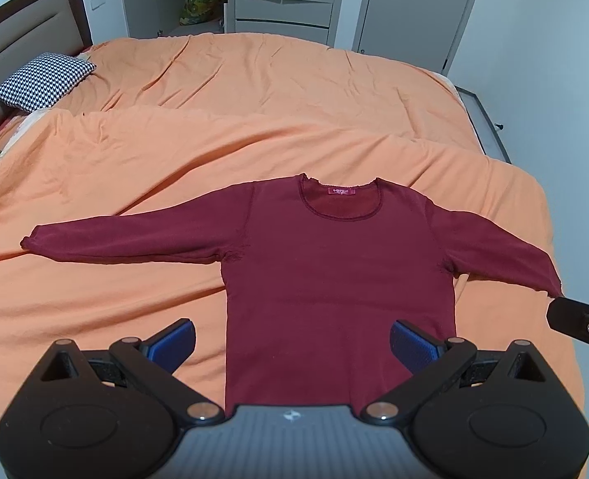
Find the distance between the spot at (229, 355) and the camera. ~43.0 cm
Length of the straight line joining the spot at (497, 205) and the spot at (480, 158)? ~17.0 cm
Estimate the distance between the camera and the spot at (180, 163). ~61.6 cm
In terms of depth, which comes first from the camera: the spot at (307, 229) or the spot at (480, 158)? the spot at (307, 229)
Estimate the camera's range to the spot at (390, 82). ~117.1 cm
Checking: how far is the spot at (530, 85) from my camera right now? ~141.4 cm
